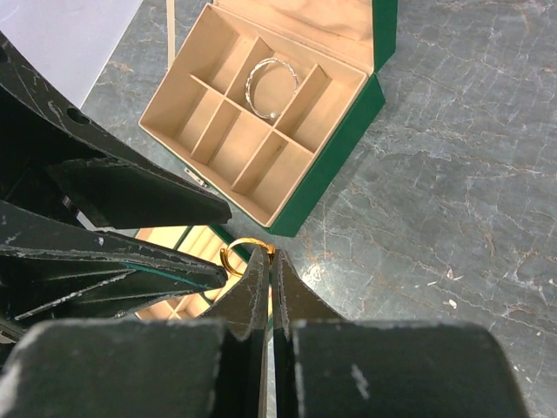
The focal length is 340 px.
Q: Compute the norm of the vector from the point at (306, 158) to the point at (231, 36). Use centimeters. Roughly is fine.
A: ~20 centimeters
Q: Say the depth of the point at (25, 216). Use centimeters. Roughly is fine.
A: ~11 centimeters
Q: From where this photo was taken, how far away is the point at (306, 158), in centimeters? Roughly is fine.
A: ~37 centimeters
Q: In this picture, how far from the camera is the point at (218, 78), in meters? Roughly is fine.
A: ~0.44 meters
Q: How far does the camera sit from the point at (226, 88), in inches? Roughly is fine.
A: ~17 inches
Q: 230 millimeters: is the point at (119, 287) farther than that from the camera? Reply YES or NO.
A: NO
